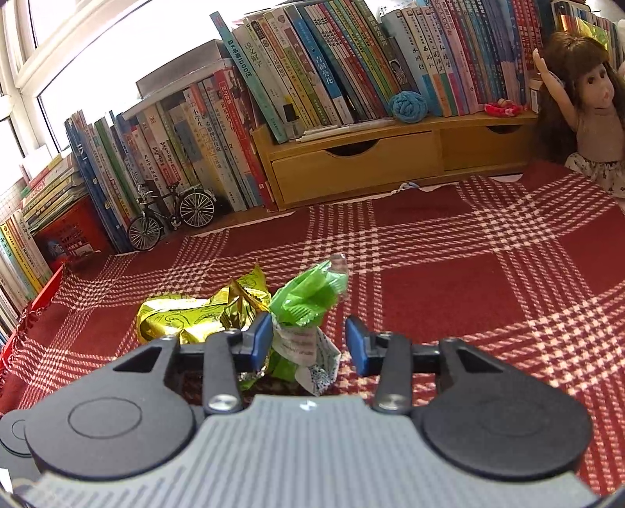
Pixel (457, 287) sits 23.0 cm from the camera.
In the comparison between pixel (440, 137) and pixel (211, 213), the closer to the camera is pixel (440, 137).
In this image, the depth of pixel (532, 135) is roughly 32.7 cm.
